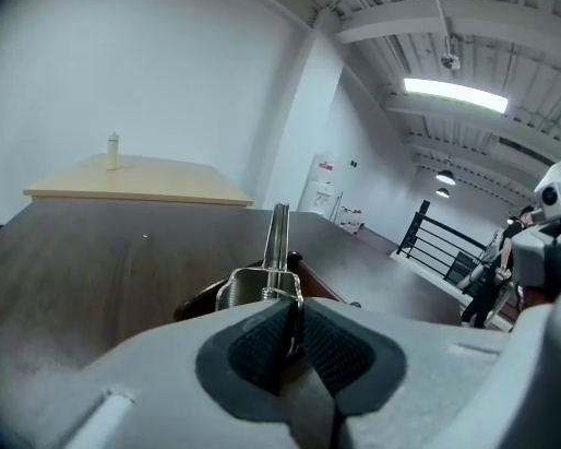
- container pixel: <309, 276>
